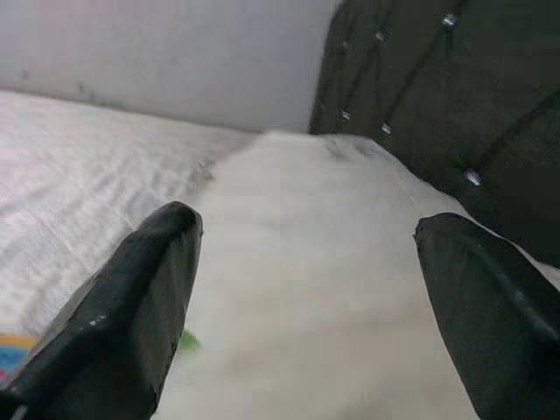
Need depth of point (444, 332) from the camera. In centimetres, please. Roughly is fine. 9 centimeters.
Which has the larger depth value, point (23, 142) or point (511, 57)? Point (23, 142).
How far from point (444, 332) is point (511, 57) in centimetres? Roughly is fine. 43 centimeters.
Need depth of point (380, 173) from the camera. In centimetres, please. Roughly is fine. 34 centimeters.
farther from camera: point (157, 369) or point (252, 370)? Point (252, 370).
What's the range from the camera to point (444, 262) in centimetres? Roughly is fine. 9 centimeters.
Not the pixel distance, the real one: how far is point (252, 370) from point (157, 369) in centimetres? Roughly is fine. 10 centimeters.
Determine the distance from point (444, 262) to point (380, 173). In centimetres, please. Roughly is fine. 26 centimeters.
